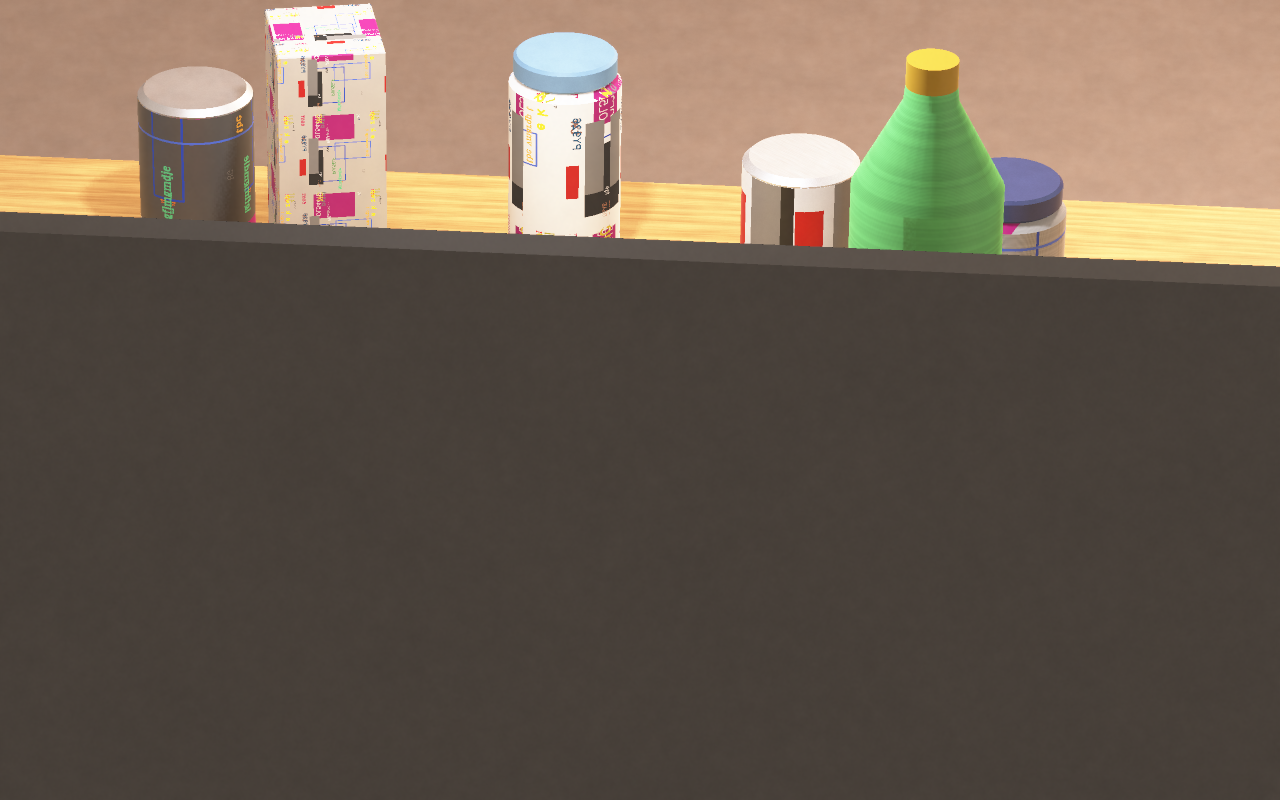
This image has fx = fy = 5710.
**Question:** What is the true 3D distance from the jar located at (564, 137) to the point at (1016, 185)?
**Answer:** Taking depth into account, the jar located at (564, 137) and the point at (1016, 185) are 0.3m apart.

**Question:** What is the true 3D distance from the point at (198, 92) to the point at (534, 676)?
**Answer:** Taking depth into account, the point at (198, 92) and the point at (534, 676) are 1.1m apart.

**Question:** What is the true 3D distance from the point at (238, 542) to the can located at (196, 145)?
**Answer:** Taking depth into account, the point at (238, 542) and the can located at (196, 145) are 1.1m apart.

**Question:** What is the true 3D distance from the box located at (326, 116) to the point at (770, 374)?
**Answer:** Taking depth into account, the box located at (326, 116) and the point at (770, 374) are 1.0m apart.

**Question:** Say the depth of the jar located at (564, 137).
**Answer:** The jar located at (564, 137) is at a depth of 3.6m.

